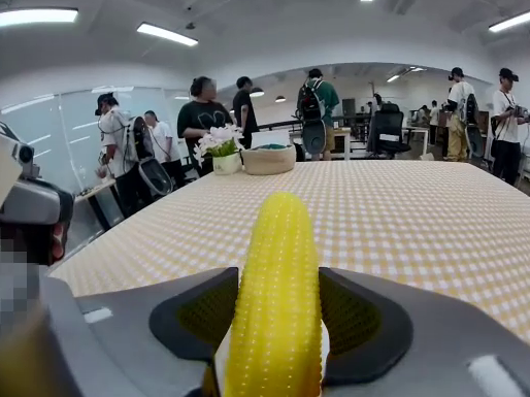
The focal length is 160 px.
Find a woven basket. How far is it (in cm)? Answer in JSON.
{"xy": [261, 162], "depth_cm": 51.7}
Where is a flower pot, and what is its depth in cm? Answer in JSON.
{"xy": [227, 165], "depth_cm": 60.2}
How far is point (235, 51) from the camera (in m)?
2.81
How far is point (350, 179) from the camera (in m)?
0.40
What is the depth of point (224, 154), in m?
0.60
